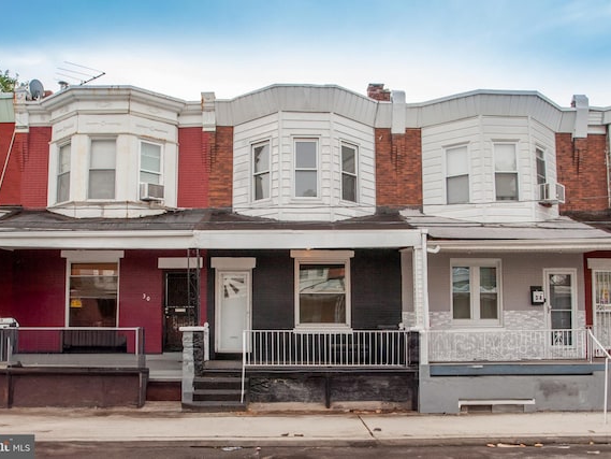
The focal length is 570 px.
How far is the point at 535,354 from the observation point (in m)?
11.8

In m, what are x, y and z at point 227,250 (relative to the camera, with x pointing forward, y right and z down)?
(12.38, -1.70, 0.47)

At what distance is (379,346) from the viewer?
1191 cm

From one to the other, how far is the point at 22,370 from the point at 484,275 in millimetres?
9551

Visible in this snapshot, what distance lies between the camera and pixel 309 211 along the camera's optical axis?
1221 centimetres

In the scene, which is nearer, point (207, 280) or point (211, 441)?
point (211, 441)

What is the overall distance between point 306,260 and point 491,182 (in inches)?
173

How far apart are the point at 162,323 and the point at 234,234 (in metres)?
3.40

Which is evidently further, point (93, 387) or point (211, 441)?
point (93, 387)

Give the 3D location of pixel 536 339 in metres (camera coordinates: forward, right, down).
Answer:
(12.13, 4.90, 2.32)

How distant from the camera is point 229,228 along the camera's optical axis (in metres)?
11.1

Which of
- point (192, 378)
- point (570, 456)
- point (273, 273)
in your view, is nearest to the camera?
point (570, 456)

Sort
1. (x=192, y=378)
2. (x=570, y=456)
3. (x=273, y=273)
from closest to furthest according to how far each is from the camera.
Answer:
(x=570, y=456) < (x=192, y=378) < (x=273, y=273)

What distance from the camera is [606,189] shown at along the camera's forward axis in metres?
13.6

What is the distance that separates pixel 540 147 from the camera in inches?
514

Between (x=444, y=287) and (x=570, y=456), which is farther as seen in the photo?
(x=444, y=287)

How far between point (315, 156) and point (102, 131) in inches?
186

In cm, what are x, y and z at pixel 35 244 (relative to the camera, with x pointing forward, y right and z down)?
(1082, -511, 28)

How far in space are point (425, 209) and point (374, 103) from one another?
105 inches

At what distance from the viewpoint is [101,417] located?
386 inches

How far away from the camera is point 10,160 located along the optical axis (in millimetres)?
13301

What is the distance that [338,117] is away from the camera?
499 inches

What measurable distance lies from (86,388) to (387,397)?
5565mm
